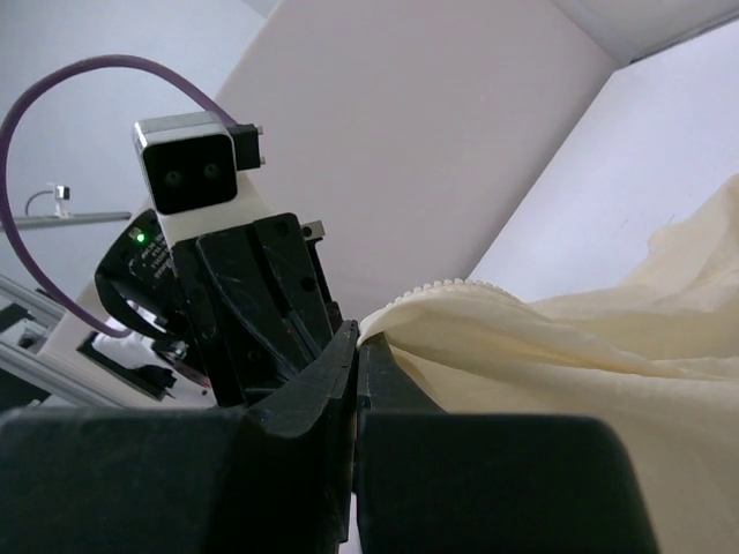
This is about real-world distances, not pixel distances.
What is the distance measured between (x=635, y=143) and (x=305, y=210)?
0.525m

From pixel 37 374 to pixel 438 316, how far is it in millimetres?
697

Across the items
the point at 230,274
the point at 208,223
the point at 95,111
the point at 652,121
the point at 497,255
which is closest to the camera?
the point at 230,274

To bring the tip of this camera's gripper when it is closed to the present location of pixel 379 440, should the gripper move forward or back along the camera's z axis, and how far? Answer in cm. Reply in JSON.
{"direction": "back", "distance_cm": 11.7}

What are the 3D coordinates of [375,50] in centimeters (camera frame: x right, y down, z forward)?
(-0.7, -38.5, 77.7)

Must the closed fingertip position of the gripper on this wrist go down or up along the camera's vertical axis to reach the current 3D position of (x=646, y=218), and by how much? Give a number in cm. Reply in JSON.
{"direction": "up", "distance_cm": 8.2}

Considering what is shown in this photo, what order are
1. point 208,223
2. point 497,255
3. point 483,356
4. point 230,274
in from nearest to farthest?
1. point 483,356
2. point 230,274
3. point 208,223
4. point 497,255

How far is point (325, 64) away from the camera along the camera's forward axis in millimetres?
767

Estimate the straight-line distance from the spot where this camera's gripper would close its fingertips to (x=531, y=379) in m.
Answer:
0.060

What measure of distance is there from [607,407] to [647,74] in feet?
2.457

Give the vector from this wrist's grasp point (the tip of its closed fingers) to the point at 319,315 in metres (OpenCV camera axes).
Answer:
(-0.021, 0.000, 0.056)

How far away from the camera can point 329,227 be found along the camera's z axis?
32.12 inches

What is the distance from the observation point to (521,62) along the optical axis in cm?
82.0

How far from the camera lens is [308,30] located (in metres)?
0.754

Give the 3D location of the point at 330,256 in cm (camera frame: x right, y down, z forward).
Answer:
(-8.9, -3.1, 82.5)

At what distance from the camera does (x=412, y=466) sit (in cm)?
3.1

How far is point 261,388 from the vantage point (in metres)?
0.214

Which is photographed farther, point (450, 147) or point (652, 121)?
point (450, 147)

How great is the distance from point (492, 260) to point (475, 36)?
1.310ft

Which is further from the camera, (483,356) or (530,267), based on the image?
(530,267)

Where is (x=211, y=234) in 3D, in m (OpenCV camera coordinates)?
(-0.081, -0.019, 0.218)

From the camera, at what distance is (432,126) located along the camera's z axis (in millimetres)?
814

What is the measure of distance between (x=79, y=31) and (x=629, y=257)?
6.078 ft

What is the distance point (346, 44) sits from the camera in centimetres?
76.7

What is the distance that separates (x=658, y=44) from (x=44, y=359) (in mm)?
1090

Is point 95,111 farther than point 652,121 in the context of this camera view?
Yes

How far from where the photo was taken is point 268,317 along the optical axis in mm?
201
